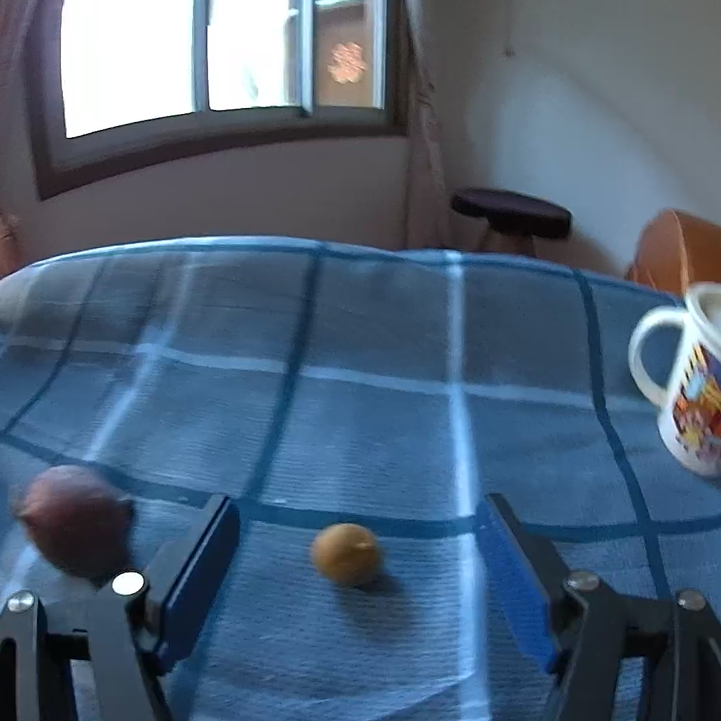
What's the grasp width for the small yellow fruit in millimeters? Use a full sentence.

In reality, the small yellow fruit is 28 millimetres wide.

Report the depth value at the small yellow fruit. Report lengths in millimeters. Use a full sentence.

In camera coordinates, the small yellow fruit has a depth of 145 millimetres.

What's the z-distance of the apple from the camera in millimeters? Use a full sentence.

From the lens, the apple is about 125 millimetres away.

